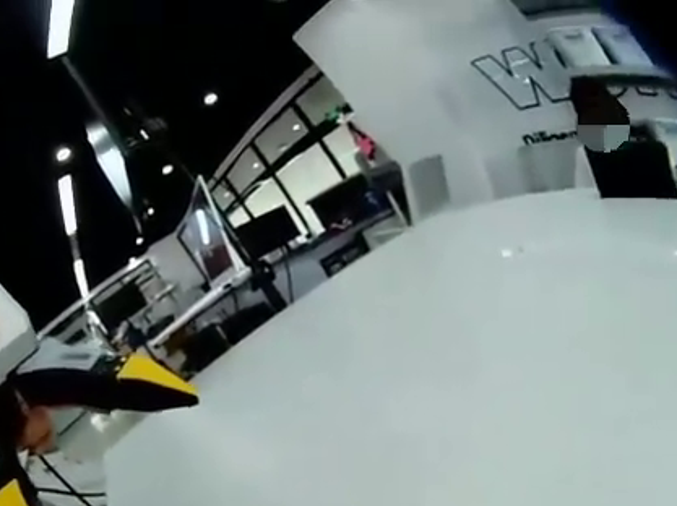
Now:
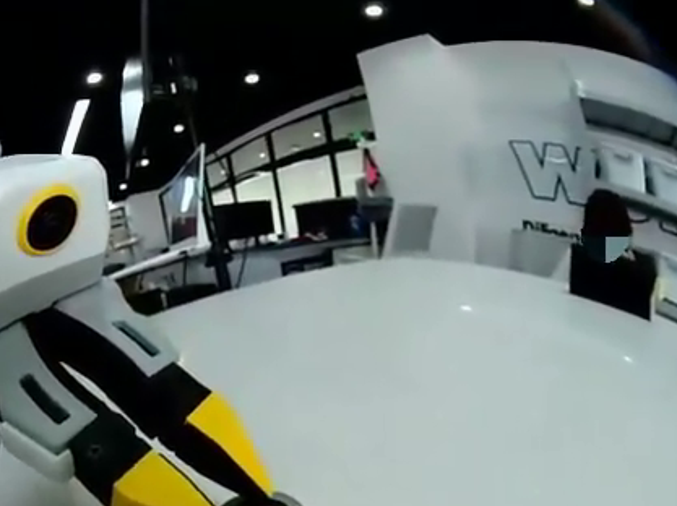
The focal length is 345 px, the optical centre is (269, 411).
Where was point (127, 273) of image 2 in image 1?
[182, 322]
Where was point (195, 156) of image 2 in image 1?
[197, 188]
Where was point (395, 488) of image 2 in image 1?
[531, 480]
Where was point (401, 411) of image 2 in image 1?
[508, 389]
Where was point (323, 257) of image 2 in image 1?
[356, 241]
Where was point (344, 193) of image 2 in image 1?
[349, 173]
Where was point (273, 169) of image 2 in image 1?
[272, 174]
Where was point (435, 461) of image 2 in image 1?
[559, 436]
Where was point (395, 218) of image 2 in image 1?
[408, 179]
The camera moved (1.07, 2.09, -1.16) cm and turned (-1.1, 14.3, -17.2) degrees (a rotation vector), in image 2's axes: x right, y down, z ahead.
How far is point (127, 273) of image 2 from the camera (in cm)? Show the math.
Same point in image 1: (182, 322)
Lens distortion: too large to triangulate
Depth ≈ 63.4 cm
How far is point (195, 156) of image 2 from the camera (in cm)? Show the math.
Same point in image 1: (197, 188)
Lens distortion: too large to triangulate
Depth ≈ 61.6 cm
